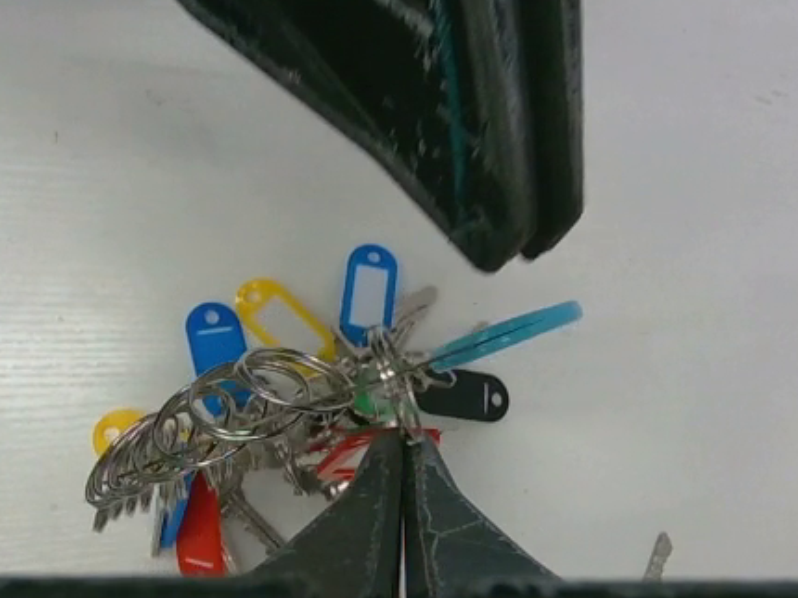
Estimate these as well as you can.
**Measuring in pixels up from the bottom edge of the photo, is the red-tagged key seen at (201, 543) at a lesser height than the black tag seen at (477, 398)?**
Yes.

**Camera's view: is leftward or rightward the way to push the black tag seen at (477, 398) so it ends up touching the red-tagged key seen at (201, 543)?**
Leftward.

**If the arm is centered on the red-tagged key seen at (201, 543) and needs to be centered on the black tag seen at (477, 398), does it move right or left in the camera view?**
Right.

